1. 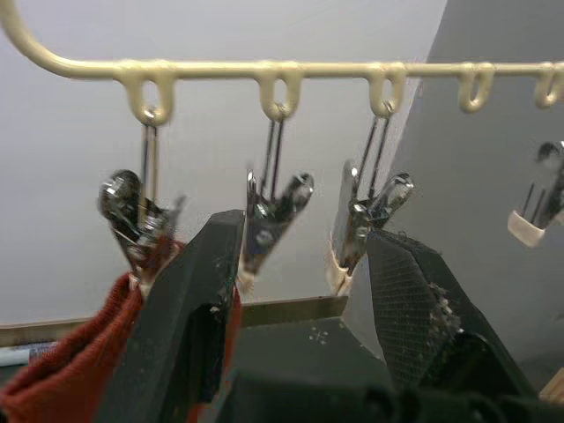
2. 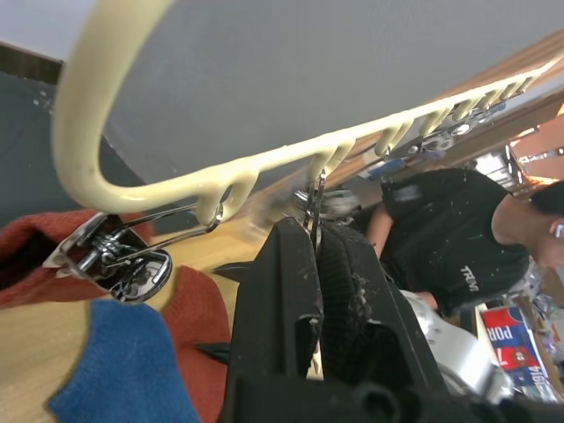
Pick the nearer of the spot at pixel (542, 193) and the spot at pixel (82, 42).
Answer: spot at pixel (82, 42)
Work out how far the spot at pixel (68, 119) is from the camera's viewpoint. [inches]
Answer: 3.1
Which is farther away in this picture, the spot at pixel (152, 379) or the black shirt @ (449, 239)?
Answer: black shirt @ (449, 239)
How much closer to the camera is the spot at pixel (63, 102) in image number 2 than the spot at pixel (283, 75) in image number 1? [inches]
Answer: 2.8
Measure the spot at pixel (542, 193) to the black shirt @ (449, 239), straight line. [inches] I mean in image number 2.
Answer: 9.8
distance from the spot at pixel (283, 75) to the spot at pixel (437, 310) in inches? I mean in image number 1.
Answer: 4.6
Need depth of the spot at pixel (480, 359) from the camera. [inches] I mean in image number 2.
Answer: 11.1
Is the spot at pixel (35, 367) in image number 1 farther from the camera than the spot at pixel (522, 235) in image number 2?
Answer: No
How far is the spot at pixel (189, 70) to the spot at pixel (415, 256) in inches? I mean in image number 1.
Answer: 4.3
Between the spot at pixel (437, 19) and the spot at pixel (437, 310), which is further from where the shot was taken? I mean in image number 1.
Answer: spot at pixel (437, 19)
